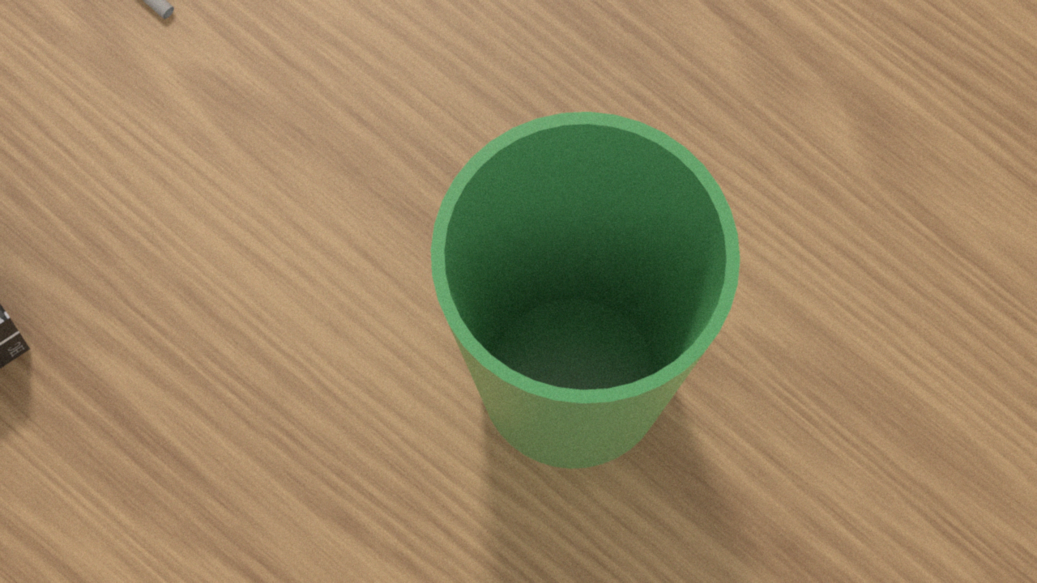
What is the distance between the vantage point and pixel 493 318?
58.4cm

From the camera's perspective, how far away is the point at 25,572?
0.584 meters

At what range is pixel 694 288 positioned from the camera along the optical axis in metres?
0.543

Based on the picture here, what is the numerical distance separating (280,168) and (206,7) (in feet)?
0.171

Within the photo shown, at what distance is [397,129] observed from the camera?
623 mm

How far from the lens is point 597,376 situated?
597 millimetres

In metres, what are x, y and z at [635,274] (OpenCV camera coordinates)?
(0.029, -0.004, 0.578)

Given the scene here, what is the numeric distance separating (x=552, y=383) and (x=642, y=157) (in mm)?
91

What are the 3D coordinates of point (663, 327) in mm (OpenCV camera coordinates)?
(36, 9, 579)

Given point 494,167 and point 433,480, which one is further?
point 433,480

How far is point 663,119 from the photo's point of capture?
624 mm

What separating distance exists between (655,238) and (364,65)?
116mm

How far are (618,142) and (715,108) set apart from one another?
0.107m

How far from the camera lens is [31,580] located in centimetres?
58.3

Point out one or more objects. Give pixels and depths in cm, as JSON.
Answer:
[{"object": "cup", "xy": [582, 279], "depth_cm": 59.2}]

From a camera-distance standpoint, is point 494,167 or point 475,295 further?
point 475,295

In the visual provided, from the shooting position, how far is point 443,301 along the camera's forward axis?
0.505m
